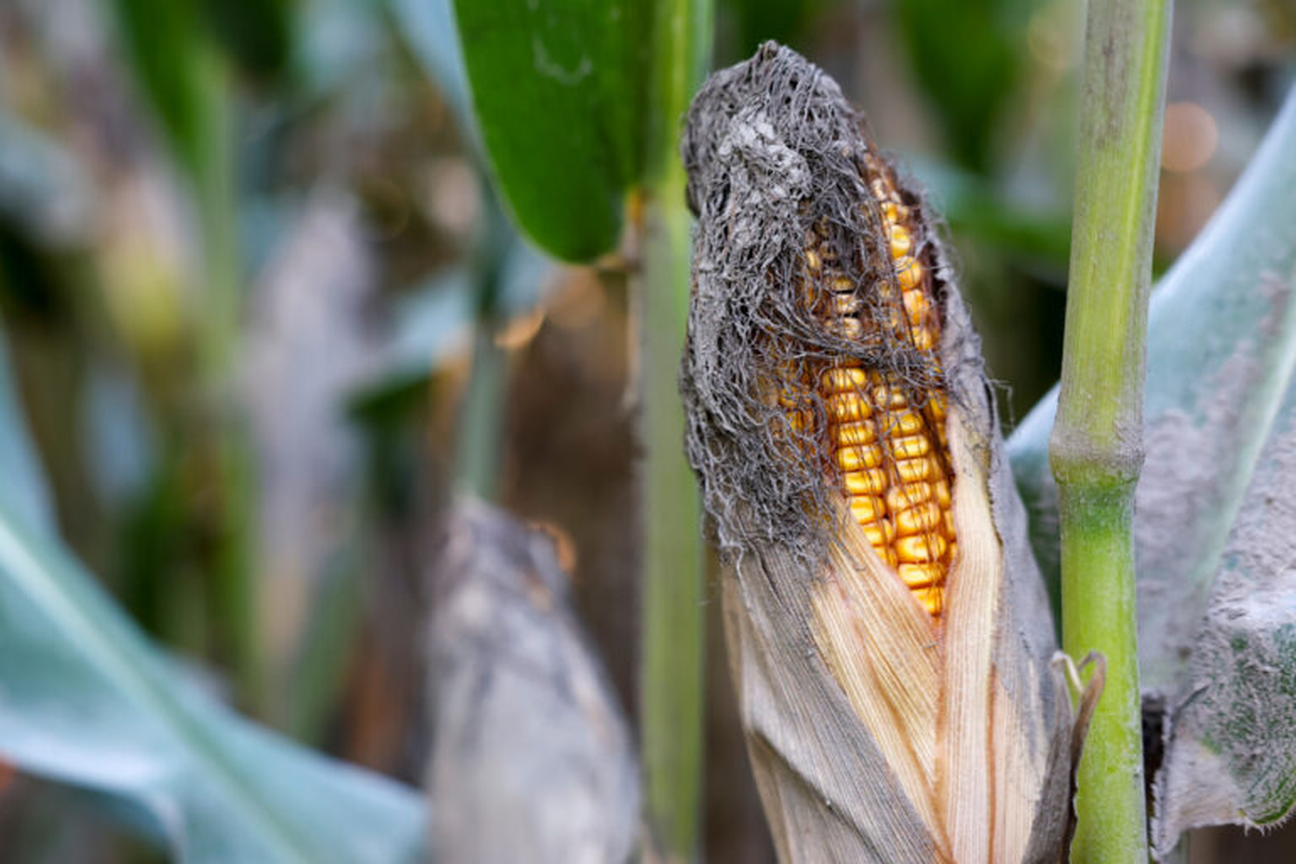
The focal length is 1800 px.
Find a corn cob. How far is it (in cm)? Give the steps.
Location: (883, 405)
Endpoints: (866, 159), (934, 615)
Span in the image = sqrt((934 - 866)**2 + (615 - 159)**2) = 461 px
Actual span ~ 9.5 cm
Distance = focal length * actual span / span in the image = 1800 * 9.5 / 461 = 37.1 cm
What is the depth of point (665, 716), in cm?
45.0
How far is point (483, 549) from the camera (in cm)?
53.0
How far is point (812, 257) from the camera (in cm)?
36.9
